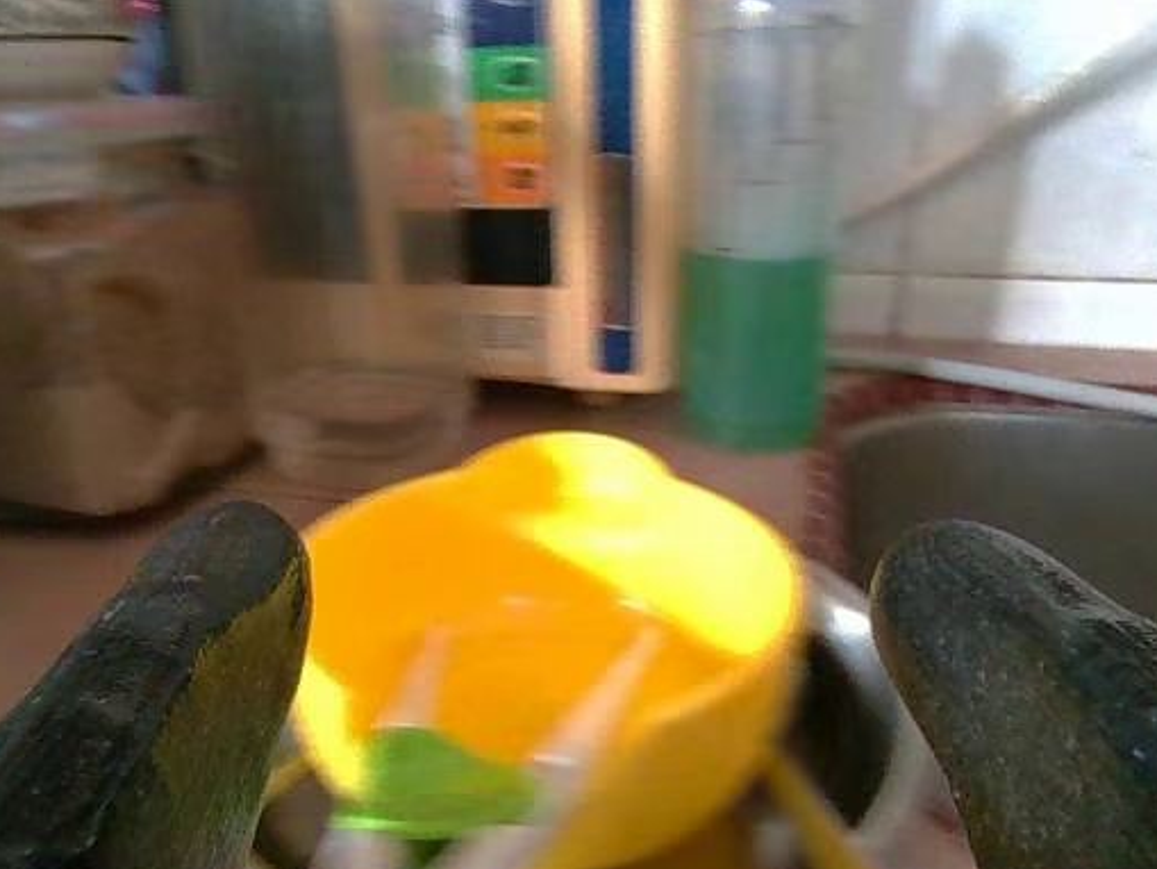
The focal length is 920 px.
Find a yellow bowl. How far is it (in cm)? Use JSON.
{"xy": [562, 542], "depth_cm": 24.6}
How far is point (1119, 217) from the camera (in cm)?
47.1
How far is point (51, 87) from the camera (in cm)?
29.0
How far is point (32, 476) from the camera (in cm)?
31.9
